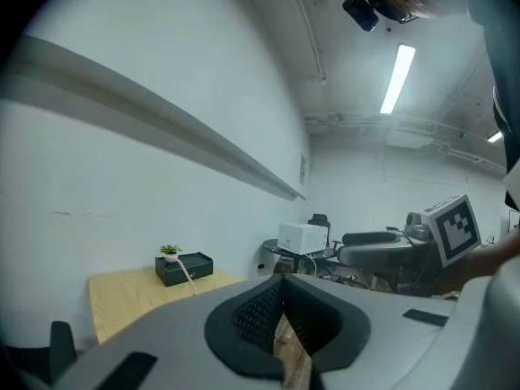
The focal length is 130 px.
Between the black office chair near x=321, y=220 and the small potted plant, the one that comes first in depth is the small potted plant.
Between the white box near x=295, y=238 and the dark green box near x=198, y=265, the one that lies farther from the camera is the white box.
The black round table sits 142.5 centimetres from the camera.
